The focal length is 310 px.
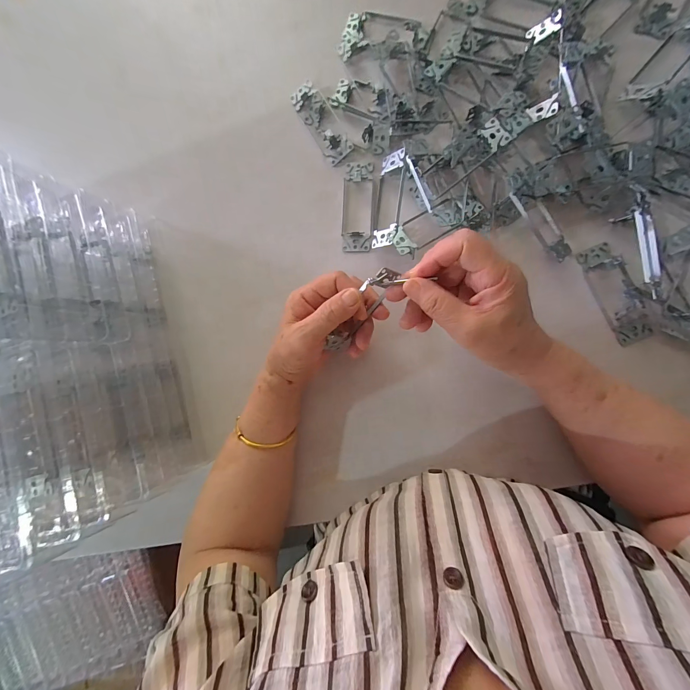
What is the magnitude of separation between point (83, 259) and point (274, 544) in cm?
38.0

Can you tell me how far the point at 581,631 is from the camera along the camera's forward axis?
16.7 cm

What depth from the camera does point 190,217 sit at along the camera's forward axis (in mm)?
404

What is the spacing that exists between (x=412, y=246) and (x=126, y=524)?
570 mm

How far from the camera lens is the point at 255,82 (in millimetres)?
389

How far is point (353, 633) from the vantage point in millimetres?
189

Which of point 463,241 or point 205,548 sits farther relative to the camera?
point 205,548

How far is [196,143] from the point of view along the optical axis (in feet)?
1.326

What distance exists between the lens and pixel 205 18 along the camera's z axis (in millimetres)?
389

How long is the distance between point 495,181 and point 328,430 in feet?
1.130

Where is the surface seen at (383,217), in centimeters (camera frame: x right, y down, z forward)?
(4.6, -15.2, 36.7)

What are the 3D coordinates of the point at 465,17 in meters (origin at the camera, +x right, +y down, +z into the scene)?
(0.138, -0.374, 0.350)

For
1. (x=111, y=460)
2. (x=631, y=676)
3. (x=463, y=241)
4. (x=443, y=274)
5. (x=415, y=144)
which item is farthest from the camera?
(x=415, y=144)

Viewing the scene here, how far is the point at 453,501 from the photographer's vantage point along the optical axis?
24.7 cm

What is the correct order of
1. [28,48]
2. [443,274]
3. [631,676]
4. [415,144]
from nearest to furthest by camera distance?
1. [631,676]
2. [443,274]
3. [415,144]
4. [28,48]

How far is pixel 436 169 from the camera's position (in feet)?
1.142

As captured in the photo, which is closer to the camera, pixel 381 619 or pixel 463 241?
pixel 381 619

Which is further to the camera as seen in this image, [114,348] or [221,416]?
[221,416]

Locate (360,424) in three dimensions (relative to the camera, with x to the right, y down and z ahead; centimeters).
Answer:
(1.9, 9.6, 37.0)

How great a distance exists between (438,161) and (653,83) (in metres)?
0.211

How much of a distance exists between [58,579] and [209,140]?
954 mm

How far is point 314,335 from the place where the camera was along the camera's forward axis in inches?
10.93

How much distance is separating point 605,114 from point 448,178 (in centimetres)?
16.8
